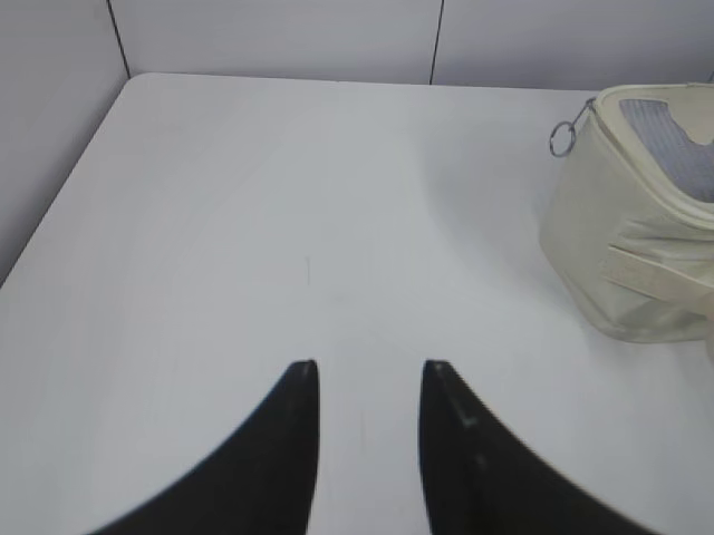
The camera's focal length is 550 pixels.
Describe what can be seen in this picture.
A beige bag with a dark mesh panel sits at the right of a plain white surface, with two dark gripper fingers at the bottom.

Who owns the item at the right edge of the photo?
The photo can't show that.

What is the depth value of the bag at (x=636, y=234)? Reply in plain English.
Depth: 0.36 m.

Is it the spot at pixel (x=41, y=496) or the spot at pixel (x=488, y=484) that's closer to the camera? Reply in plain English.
The spot at pixel (x=488, y=484) sits closer.

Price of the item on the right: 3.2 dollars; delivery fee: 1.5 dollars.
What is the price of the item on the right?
3.2 dollars

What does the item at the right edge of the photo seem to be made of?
It seems to be made of fabric, with a mesh panel.

